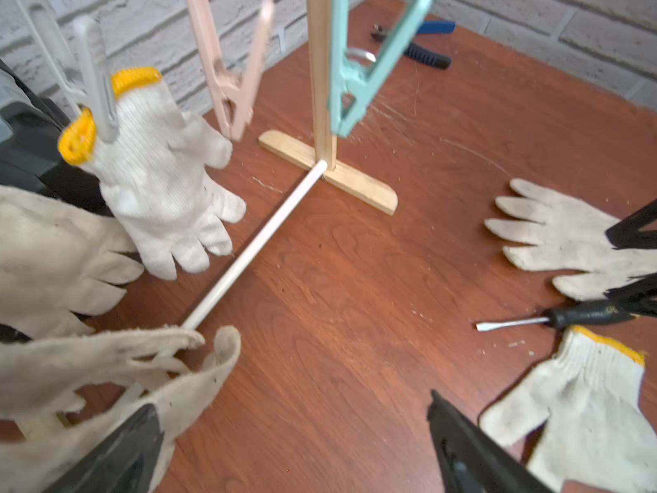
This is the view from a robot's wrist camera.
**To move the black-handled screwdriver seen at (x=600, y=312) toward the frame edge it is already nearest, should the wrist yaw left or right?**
Left.

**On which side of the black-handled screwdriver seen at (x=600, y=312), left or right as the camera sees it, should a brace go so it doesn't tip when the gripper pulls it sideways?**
Left.

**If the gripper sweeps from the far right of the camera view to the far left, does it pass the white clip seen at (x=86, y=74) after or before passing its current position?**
After.

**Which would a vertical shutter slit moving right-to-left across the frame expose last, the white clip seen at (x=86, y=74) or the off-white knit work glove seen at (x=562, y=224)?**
The white clip.

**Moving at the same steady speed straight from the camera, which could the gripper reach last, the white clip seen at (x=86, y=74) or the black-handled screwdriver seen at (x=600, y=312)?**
The black-handled screwdriver.

